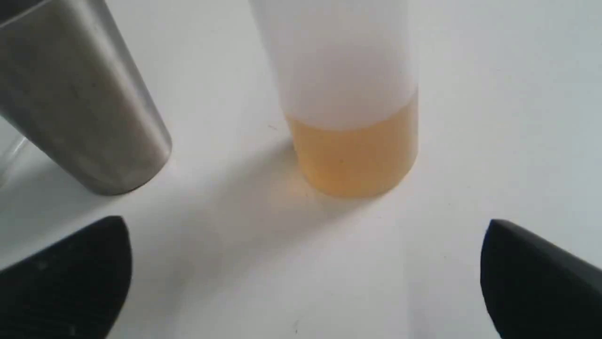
Input: What is the depth value of the spot at pixel 25,37, in meters? Return JSON.
Output: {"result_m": 0.163}
Input: Find the distance between the spot at pixel 309,281 and the camera. Report lengths in meters. Return JSON.
Output: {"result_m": 0.198}
Input: The spot at pixel 25,37 from the spot at pixel 411,298, distance, in meters? Return JSON.
Output: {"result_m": 0.190}
Input: the spot at pixel 559,103 further than 0.39 metres from cam
Return JSON.
Output: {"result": false}
